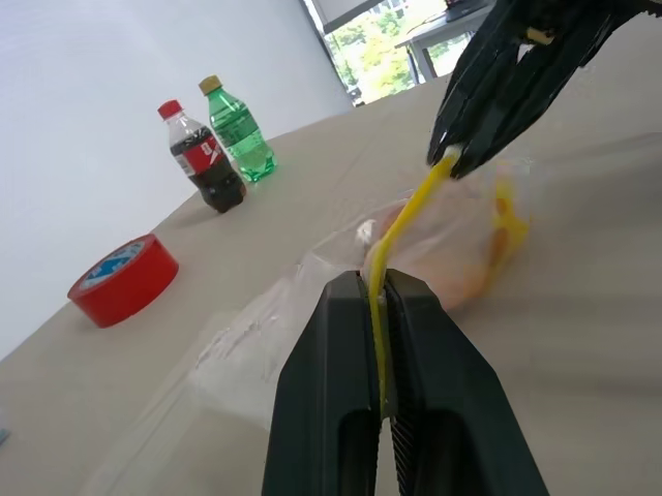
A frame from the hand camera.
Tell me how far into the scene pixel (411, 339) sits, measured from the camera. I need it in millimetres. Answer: 68 mm
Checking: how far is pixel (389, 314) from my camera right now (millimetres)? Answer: 82 mm
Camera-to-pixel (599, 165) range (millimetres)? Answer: 253 mm
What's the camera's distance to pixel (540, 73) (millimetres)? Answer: 145 mm
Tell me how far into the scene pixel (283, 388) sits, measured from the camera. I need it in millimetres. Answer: 65 mm
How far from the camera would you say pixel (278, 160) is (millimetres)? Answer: 684 mm
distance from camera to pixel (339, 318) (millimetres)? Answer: 73 mm
